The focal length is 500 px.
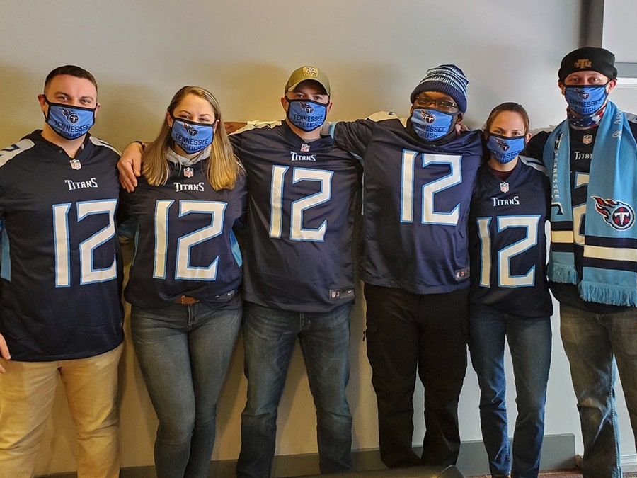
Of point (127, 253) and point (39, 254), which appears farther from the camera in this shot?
point (127, 253)

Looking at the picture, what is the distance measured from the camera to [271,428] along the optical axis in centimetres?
207

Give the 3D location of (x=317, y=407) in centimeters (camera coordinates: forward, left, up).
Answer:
(213, 0, -72)

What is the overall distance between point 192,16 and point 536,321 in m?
1.90

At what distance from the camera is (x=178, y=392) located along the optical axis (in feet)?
6.25

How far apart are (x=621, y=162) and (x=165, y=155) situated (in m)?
1.68

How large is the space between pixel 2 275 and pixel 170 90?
96 cm

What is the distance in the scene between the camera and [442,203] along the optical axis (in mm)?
1924

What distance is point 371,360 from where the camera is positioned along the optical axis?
2.05 m

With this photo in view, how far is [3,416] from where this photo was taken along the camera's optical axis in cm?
185

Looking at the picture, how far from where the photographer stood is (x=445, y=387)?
2.01m

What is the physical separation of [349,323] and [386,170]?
0.73 metres

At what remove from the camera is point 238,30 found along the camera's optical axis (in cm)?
215

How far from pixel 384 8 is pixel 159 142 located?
44.9 inches

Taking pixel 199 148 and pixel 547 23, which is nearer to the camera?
pixel 199 148

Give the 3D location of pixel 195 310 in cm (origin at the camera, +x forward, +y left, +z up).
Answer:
(191, 46, -27)

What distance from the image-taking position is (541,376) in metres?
1.99

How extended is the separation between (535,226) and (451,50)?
905mm

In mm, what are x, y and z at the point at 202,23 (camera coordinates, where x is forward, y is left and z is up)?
(2137, 487, 905)

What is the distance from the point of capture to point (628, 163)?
70.1 inches
